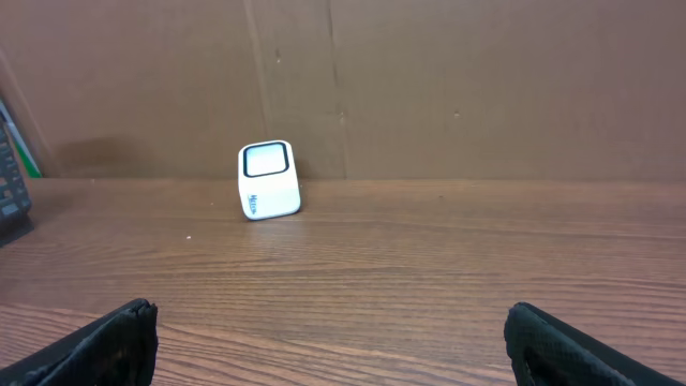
How far off is the spot at pixel (417, 336) from the spot at pixel (512, 340), in m? Reply in plain English.
=> Best guess: 0.240 m.
What is the distance between the camera and the spot at pixel (295, 45), in m? Reply in plain English.
=> That's 0.578 m.
What's the depth of the spot at pixel (26, 323) in this frame, in m? Reply in plain English.
=> It's roughly 0.381 m from the lens.
